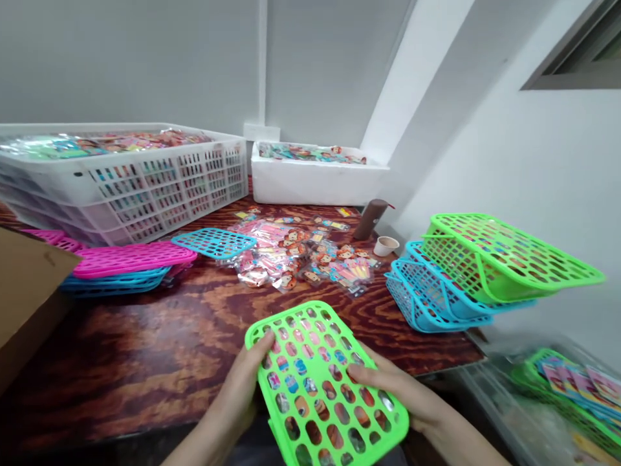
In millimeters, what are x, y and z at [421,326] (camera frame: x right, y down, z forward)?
(235, 262, 432)

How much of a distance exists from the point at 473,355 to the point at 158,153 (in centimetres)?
94.0

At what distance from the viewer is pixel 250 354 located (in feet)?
0.85

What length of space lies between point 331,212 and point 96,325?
0.81 meters

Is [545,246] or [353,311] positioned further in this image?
[353,311]

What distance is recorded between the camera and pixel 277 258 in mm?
560

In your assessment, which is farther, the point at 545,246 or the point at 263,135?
the point at 263,135

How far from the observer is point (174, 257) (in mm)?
478

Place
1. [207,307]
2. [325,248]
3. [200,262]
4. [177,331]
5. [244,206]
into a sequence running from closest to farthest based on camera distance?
[177,331] → [207,307] → [200,262] → [325,248] → [244,206]

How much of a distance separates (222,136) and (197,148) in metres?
0.22

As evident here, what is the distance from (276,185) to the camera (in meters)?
0.80

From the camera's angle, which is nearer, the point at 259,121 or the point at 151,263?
the point at 151,263

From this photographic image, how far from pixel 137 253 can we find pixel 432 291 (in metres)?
0.66

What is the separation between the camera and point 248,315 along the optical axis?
432 millimetres

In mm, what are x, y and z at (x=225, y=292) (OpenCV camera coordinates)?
(-202, 187, 476)

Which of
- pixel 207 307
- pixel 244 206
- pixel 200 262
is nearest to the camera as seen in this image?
pixel 207 307

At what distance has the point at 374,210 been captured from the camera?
64.9 cm

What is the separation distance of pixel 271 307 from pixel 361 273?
0.909 feet

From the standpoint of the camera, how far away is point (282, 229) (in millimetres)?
626

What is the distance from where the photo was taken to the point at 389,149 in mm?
901

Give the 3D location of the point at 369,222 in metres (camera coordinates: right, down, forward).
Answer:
(0.194, -0.047, 0.674)

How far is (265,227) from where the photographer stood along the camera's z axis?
0.63 meters

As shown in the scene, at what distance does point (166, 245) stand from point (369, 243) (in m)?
0.63
